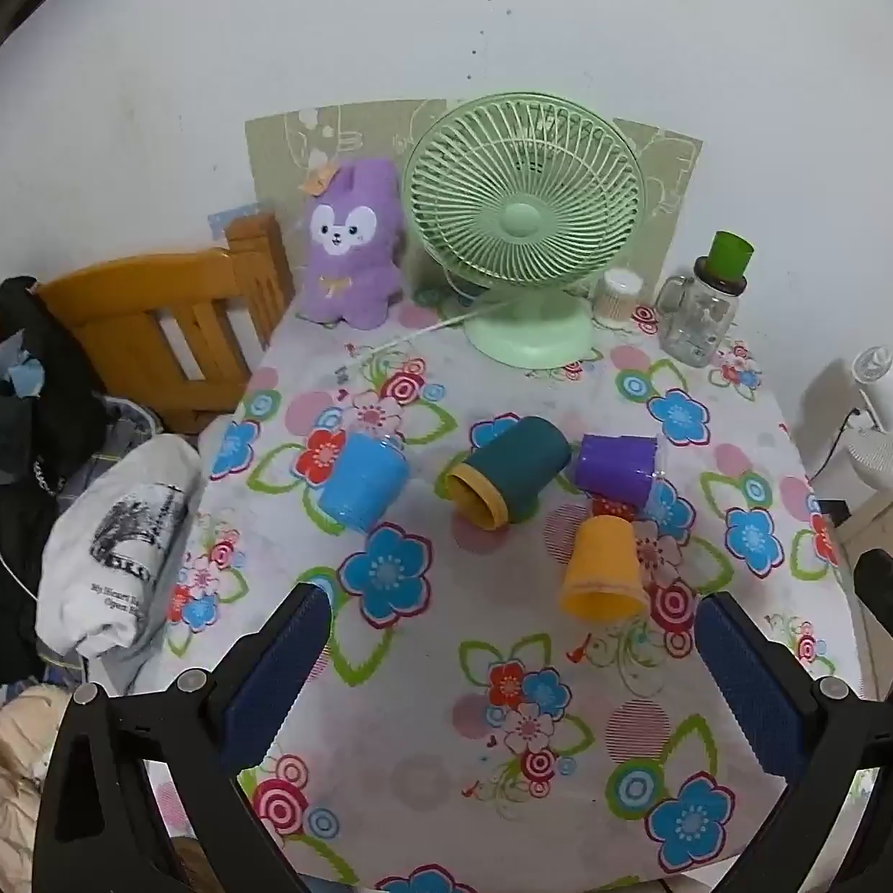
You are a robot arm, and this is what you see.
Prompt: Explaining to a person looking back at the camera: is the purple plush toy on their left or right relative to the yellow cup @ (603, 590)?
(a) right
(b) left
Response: a

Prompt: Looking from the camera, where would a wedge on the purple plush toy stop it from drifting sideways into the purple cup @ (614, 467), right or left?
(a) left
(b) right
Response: b

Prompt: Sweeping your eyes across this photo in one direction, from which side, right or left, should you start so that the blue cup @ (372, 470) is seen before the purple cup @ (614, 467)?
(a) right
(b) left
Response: b

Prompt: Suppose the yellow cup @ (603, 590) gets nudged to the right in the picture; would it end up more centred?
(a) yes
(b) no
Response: b

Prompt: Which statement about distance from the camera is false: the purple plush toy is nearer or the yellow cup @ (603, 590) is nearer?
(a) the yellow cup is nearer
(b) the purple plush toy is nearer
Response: b

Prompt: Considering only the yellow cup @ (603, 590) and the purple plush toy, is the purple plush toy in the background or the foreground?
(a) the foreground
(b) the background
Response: b

